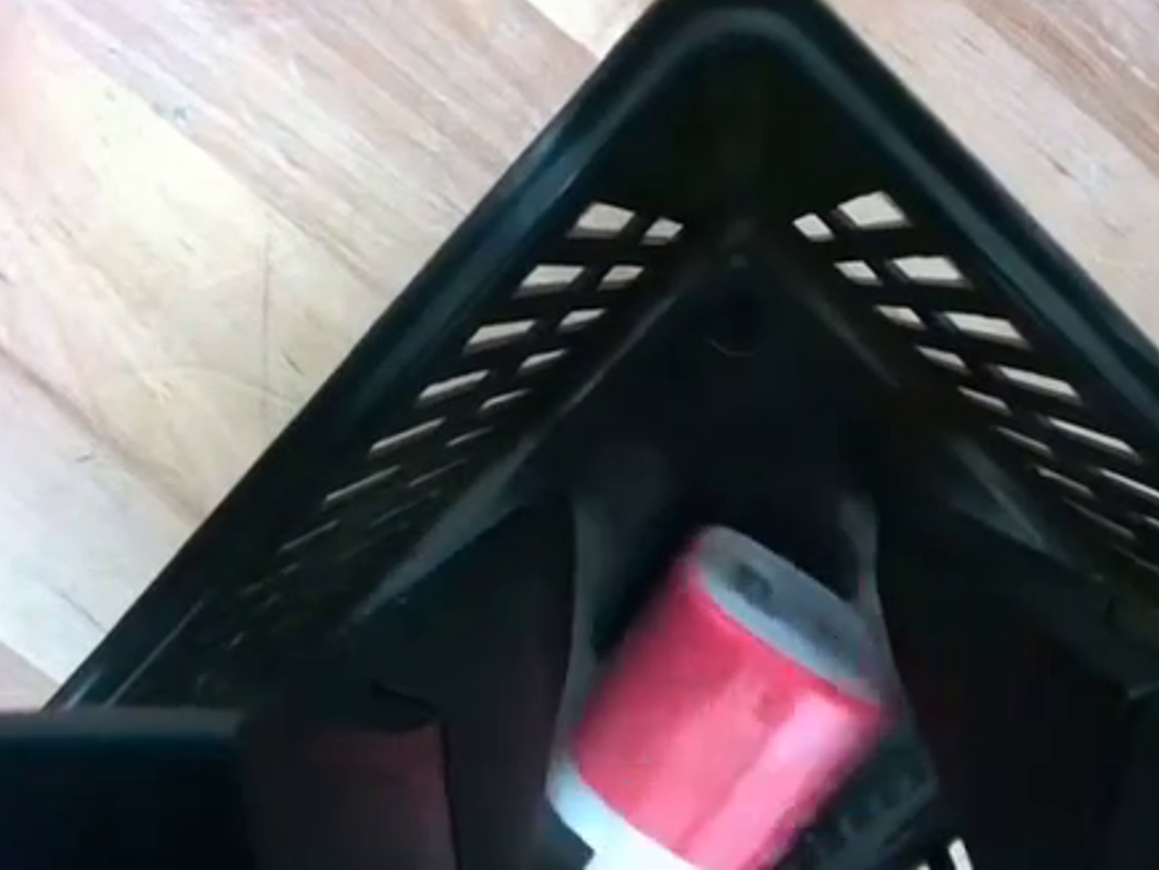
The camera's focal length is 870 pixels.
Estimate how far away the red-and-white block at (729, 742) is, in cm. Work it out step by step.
Real size ≈ 3.0 cm
Endpoints: (613, 664), (823, 805)
Apparent size = √((823 - 613)² + (805 - 664)²) = 253 px
Distance = focal length · real size / apparent size = 870 · 3.0 / 253 = 10.3 cm
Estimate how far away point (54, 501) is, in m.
0.14
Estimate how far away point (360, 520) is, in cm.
9.9
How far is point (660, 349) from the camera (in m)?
0.12
